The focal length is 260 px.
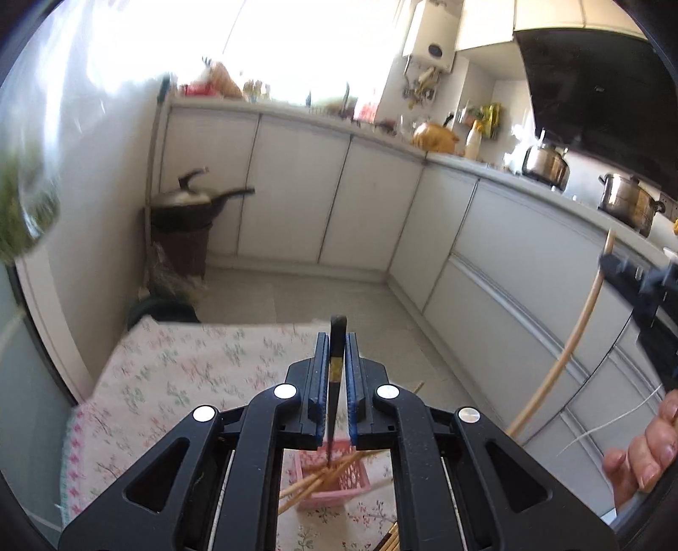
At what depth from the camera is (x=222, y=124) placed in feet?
2.806

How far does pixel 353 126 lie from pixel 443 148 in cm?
44.7

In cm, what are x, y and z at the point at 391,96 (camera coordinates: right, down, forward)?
(35.5, -122.4, 143.3)

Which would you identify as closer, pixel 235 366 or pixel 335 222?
pixel 235 366

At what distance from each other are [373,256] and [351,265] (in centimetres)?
12.9

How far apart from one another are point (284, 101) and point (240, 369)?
1.576 meters

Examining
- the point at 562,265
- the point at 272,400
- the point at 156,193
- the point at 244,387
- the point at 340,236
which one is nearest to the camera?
the point at 272,400

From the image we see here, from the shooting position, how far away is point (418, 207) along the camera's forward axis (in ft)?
4.040

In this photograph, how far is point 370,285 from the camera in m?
1.457

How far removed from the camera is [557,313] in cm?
54.5

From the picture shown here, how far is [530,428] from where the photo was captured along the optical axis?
537 millimetres

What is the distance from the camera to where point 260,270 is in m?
1.266

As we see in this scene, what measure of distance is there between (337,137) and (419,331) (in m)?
0.960

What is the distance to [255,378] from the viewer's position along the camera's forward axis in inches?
16.61

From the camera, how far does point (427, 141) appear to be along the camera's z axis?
109.2 cm

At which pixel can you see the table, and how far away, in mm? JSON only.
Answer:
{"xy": [170, 373], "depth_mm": 361}

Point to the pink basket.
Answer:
(335,479)

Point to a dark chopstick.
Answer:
(338,335)

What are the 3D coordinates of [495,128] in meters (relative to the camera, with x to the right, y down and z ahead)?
(1.011, -0.960, 1.251)

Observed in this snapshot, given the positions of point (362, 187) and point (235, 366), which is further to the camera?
point (362, 187)
